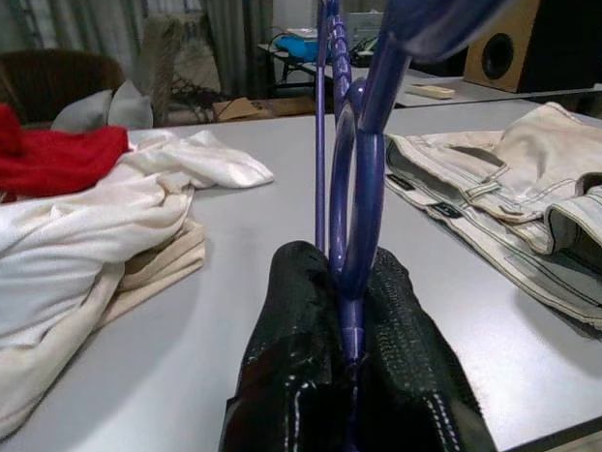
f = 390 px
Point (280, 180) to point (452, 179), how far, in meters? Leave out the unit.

0.210

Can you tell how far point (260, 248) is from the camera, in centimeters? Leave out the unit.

36.9

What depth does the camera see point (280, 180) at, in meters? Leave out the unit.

0.504

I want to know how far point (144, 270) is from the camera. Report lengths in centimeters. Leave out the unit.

29.9

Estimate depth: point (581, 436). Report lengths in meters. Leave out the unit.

0.221

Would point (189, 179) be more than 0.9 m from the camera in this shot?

No

